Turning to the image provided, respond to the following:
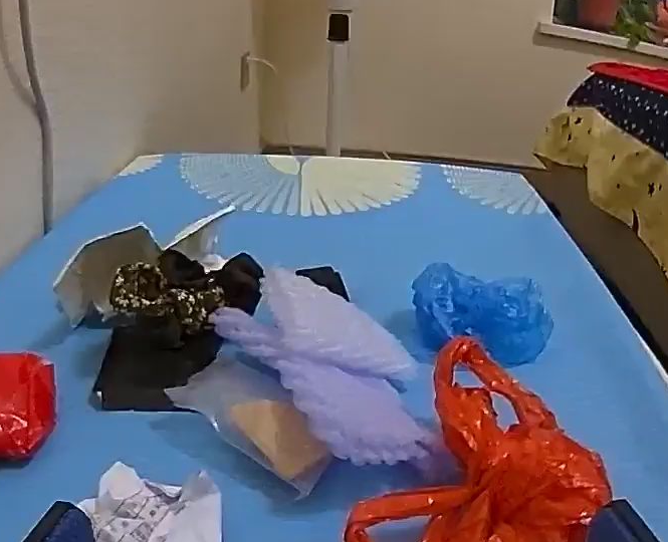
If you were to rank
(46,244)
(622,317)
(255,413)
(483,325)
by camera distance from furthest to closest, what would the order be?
(46,244) → (622,317) → (483,325) → (255,413)

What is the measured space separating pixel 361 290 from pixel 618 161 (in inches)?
26.78

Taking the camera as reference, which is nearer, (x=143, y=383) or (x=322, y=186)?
(x=143, y=383)

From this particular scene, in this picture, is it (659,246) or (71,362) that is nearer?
(71,362)

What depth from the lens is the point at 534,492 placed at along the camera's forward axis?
21.4 cm

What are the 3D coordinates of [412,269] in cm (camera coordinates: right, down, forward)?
(6.1, -0.2, 47.8)

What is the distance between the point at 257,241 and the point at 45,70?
9.21 inches

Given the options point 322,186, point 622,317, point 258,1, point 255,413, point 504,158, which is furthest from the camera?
point 504,158

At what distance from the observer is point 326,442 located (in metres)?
0.245

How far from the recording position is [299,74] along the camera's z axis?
161.7 centimetres

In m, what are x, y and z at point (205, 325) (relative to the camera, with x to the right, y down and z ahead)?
(-0.076, 0.032, 0.361)

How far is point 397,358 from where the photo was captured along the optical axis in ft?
1.099

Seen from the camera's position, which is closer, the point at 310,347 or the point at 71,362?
the point at 310,347

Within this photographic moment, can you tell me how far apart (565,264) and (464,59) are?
1.263 meters

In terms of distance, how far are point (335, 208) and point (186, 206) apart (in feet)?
0.462

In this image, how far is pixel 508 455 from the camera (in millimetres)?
242

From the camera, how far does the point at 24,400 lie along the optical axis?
0.280 meters

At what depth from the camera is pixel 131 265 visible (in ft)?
1.107

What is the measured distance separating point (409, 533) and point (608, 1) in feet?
6.332

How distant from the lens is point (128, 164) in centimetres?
68.7

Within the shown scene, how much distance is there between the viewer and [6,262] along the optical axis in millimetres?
428

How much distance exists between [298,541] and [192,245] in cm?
21.3

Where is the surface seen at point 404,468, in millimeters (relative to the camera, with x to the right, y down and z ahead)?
(33, 92, 279)
